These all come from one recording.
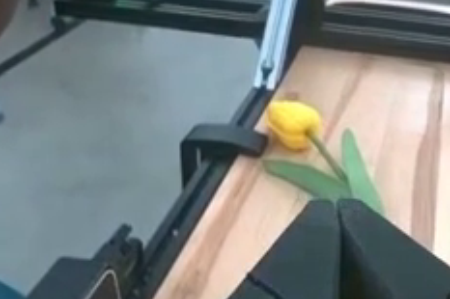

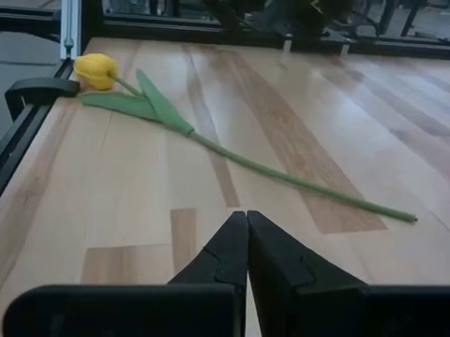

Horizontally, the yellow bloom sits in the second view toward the left.
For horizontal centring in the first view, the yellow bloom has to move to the left.
